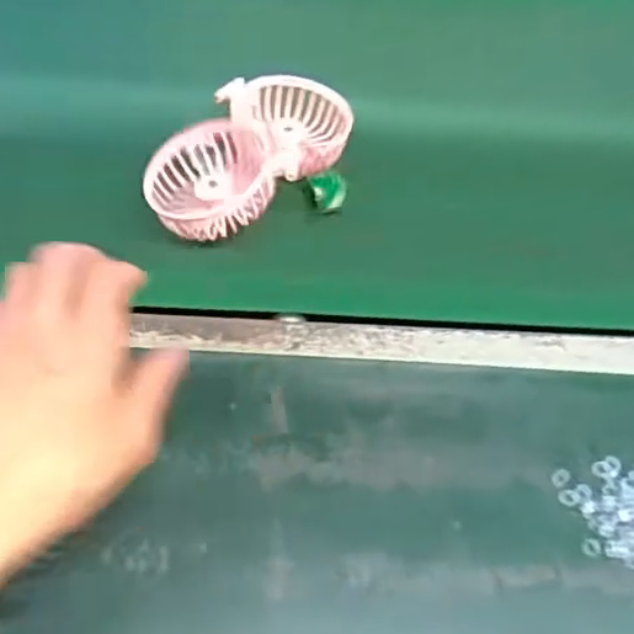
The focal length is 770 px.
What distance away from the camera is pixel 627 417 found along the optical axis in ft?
1.652

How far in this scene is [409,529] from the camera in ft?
1.428

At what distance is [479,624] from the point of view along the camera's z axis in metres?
0.416

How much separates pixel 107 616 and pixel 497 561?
0.214 meters

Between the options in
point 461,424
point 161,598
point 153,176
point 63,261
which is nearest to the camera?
point 63,261

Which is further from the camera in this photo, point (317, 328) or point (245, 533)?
point (317, 328)

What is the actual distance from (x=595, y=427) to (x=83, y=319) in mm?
326

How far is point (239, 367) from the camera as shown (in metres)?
0.469

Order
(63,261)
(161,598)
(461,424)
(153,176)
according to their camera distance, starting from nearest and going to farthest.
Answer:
(63,261) < (161,598) < (461,424) < (153,176)

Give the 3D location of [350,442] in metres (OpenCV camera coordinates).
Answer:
(0.018, 0.074, 0.455)

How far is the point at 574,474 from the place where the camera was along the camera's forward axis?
0.473 meters

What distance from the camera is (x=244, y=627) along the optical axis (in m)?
0.390

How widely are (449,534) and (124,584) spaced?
182 millimetres

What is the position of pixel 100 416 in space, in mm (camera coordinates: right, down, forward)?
(-92, 42, 315)

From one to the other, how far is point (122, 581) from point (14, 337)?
15.2 centimetres

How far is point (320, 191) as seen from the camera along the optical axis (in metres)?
0.551

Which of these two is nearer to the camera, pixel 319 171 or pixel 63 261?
pixel 63 261

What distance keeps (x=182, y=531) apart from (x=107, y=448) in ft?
0.377

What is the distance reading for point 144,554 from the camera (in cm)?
40.4

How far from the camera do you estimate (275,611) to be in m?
0.396

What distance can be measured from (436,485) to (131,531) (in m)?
0.176

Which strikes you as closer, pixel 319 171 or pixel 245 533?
pixel 245 533

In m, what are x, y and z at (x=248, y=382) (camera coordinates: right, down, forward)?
(-0.043, 0.040, 0.465)
